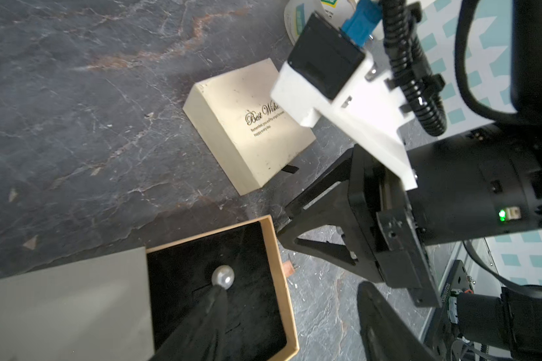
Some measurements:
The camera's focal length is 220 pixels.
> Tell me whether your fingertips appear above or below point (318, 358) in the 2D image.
above
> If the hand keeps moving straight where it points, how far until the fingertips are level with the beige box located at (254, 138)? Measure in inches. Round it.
4
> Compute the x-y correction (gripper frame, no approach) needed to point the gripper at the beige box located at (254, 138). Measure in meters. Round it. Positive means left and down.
0.03, -0.04
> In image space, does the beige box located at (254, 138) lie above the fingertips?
yes
